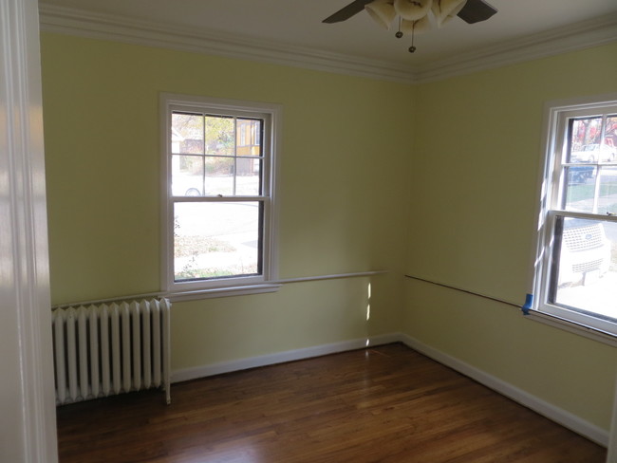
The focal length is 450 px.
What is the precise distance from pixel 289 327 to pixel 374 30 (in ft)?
8.08

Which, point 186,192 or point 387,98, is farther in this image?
point 387,98

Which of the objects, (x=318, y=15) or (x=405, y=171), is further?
(x=405, y=171)

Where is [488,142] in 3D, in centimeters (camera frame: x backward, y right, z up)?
(-358, 143, 71)

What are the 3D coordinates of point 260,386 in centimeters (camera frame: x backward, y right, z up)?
(-350, -37, -121)

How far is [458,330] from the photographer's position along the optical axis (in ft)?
12.8

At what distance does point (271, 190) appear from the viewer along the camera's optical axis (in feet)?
12.1

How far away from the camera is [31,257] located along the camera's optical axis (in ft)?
1.79

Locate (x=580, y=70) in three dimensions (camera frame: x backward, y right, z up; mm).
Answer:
(-2943, 1783, 1055)

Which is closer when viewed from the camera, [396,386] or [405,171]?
[396,386]

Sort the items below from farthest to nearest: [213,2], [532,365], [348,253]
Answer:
[348,253] > [532,365] > [213,2]

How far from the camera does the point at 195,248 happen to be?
139 inches

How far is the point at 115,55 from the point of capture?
9.98 feet

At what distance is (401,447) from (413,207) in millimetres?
2272

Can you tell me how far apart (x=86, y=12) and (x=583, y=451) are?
4.18 metres

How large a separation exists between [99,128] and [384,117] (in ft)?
7.93

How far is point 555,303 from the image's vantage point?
128 inches

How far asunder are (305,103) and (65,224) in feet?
6.67

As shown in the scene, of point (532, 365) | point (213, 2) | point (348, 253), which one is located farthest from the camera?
point (348, 253)

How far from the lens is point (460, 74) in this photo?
377 cm

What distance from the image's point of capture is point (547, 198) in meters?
3.21

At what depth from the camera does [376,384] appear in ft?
11.8

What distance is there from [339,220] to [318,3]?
6.18 feet
